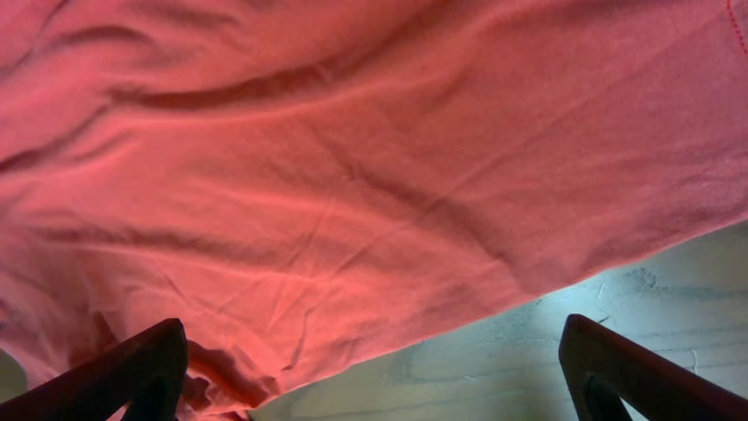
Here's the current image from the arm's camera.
**Question:** Tell me whether the red cloth at pixel column 318, row 176 sits left of the fingers.
**Answer:** yes

**Question:** How far is the red cloth at pixel column 318, row 176 in front of your fingers, counting only the direction they point?
**Answer:** Still 132 mm.

